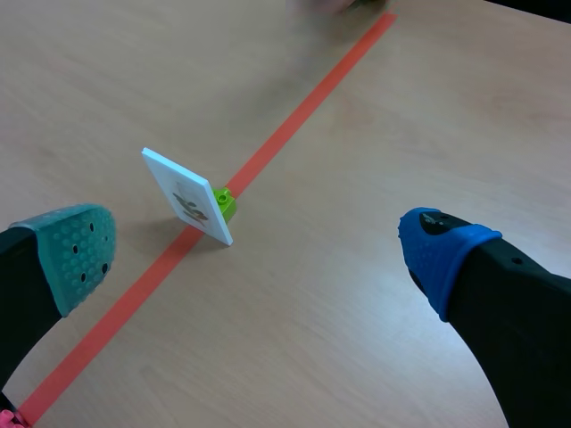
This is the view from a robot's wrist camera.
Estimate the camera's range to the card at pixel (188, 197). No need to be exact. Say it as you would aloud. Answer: Two hundred eighty-seven millimetres
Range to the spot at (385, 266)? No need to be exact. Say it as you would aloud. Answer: Three hundred thirteen millimetres
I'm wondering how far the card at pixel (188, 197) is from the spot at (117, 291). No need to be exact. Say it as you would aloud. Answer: One hundred sixteen millimetres
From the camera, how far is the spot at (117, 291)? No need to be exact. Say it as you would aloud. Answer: Three hundred sixteen millimetres
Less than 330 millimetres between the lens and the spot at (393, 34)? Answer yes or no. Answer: No
